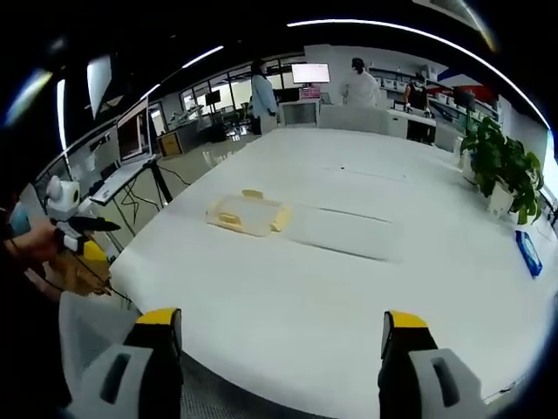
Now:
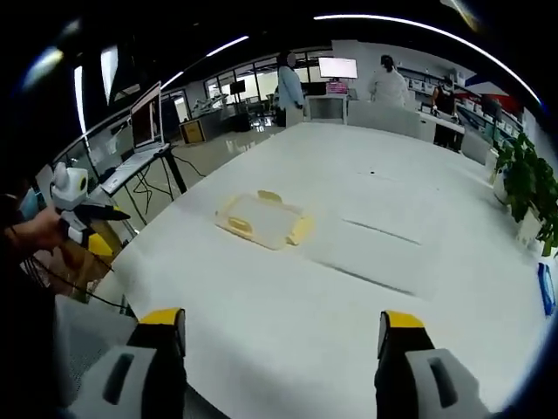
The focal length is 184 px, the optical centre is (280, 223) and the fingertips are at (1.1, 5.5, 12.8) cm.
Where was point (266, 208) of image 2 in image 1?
[251, 204]
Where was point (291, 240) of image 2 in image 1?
[275, 227]
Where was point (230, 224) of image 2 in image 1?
[221, 220]
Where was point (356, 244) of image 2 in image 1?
[331, 226]
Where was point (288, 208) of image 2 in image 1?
[270, 203]
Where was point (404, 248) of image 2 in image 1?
[376, 226]
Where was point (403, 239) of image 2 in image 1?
[374, 219]
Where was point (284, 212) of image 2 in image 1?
[267, 207]
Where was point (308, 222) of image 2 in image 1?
[288, 212]
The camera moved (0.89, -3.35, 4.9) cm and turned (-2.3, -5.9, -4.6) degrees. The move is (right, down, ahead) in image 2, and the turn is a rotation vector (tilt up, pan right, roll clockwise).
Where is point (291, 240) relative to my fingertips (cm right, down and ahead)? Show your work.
Match in image 1: (275, 227)
Lens distortion: small
With the camera's turn undone = (275, 227) rotated by (2.3, 5.9, 4.6) degrees = (294, 220)
Parallax in y = 220 - 240 = -20 px
Pixels from centre = 220 - 223 = -3 px
Depth = (focal length * move down - pixels from centre * move ahead) / parallax = (184 * (-3.35) - (-3) * 4.9) / (-20) = (-616.4 - (-14.7)) / (-20) = -601.7 / (-20) = 30.1 cm
Right of the camera = (x - centre x) * depth / focal length = (291 - 280) * 30.1 / 184 = 1.8 cm
Down from the camera = (y - centre y) * depth / focal length = (240 - 223) * 30.1 / 184 = 2.8 cm
Offset = (right, down, depth) - fingertips = (1.8, 2.8, 30.1) - (1.1, 5.5, 12.8) = (0.7, -2.7, 17.3) cm
Between the fingers? no
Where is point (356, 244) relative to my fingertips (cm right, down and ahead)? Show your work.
Match in image 1: (331, 226)
Lens distortion: too large to triangulate
Depth ~ 28.6 cm
Right of the camera ~ 12.5 cm
Down from the camera ~ 3.5 cm
Offset = (right, down, depth) - fingertips = (12.5, 3.5, 28.6) - (1.1, 5.5, 12.8) = (11.4, -2.0, 15.8) cm
Between the fingers? no
